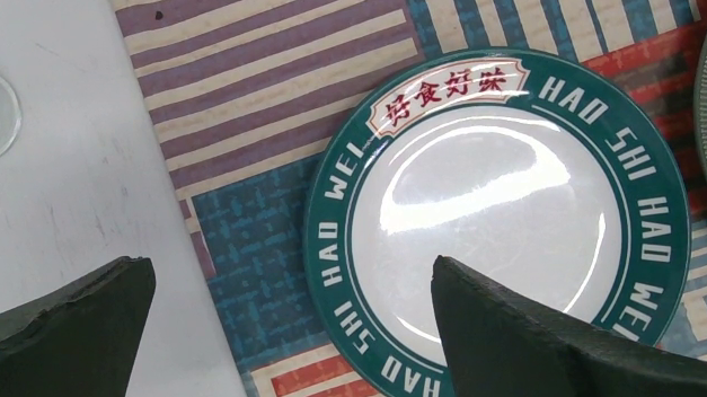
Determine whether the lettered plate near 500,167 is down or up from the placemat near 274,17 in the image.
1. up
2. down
2
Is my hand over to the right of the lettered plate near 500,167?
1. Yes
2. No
2
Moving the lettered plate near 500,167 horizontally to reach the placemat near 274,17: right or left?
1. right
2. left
2
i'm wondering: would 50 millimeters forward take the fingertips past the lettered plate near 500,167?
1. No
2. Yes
1
